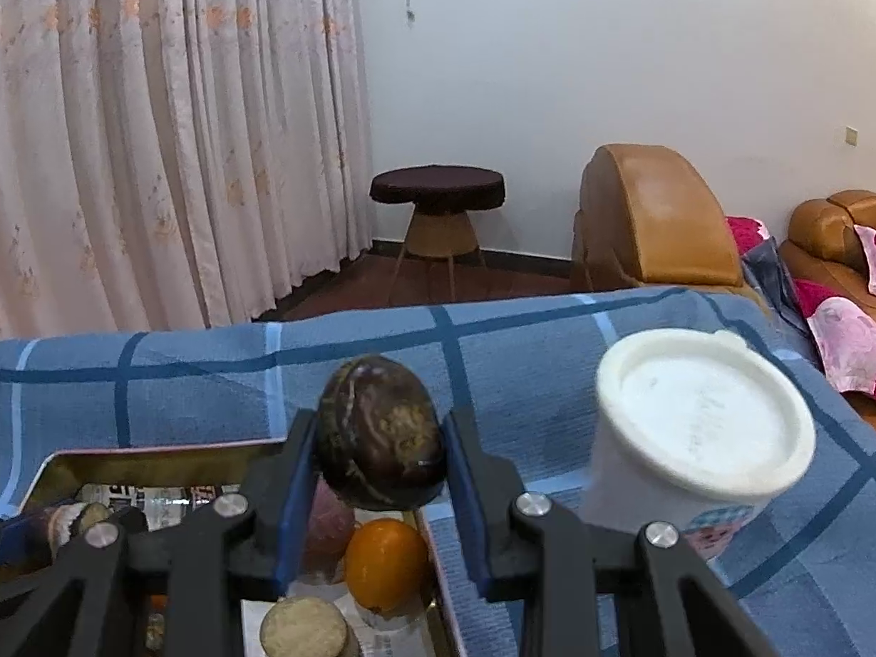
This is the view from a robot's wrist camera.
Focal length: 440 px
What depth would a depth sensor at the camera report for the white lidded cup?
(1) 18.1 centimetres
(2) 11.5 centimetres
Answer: 2
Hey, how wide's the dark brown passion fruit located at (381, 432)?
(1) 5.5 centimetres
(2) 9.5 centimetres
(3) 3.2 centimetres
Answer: 3
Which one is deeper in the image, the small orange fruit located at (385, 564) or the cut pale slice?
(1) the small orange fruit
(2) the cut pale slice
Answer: 1
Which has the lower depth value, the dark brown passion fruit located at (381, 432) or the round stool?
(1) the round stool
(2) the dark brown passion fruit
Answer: 2
